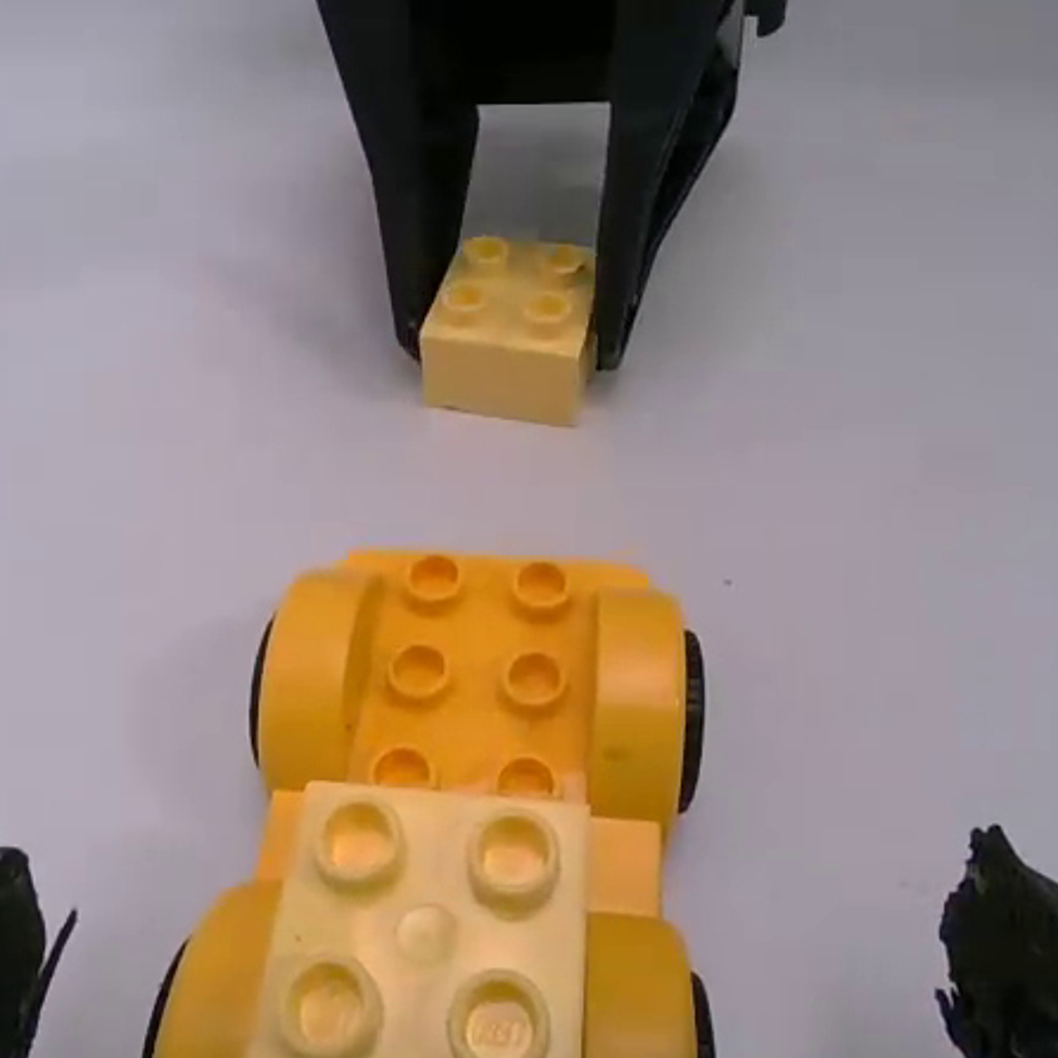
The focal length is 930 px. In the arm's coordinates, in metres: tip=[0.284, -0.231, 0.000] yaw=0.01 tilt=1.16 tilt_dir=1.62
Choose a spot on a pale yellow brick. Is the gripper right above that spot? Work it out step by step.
Pale yellow brick: pixel (421, 999)
Where the gripper would land: (488, 906)
Error right in the image ≈ -0.007 m
Error up in the image ≈ -0.009 m
Image right, in the arm's axes = (cos(yaw), sin(yaw)) = (cos(0.01), sin(0.01)) = (1.000, 0.010)
Image up, in the arm's axes = (-sin(yaw), cos(yaw)) = (-0.010, 1.000)
Move = error right × image right + error up × image up = -0.007 × (1.000, 0.010) + (-0.009) × (-0.010, 1.000) = (-0.007, -0.009) m
Target = tip + move = (0.284, -0.231) + (-0.007, -0.009) = (0.277, -0.240) m
Distance to move = √((-0.007)² + (-0.009)²) = 0.011 m
Lined up (within 0.02 m)? 0.011 < 0.02, so yes
